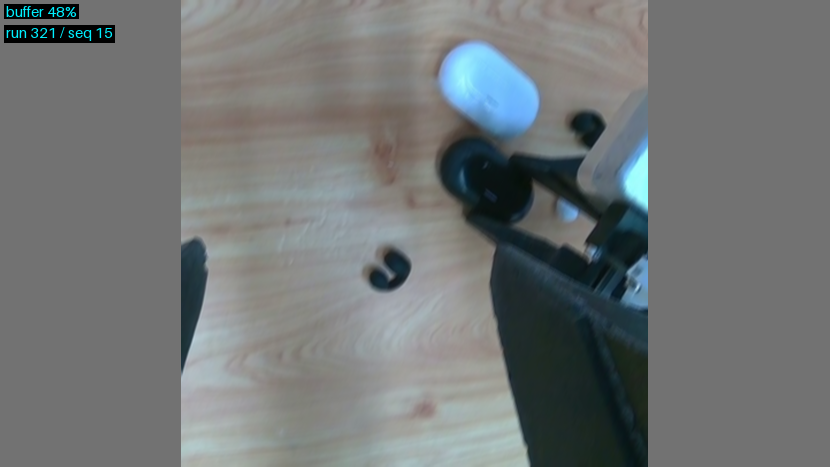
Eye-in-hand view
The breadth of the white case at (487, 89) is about 4 cm.
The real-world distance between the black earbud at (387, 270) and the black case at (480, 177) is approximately 8 cm.
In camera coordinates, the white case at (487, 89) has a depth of 29 cm.
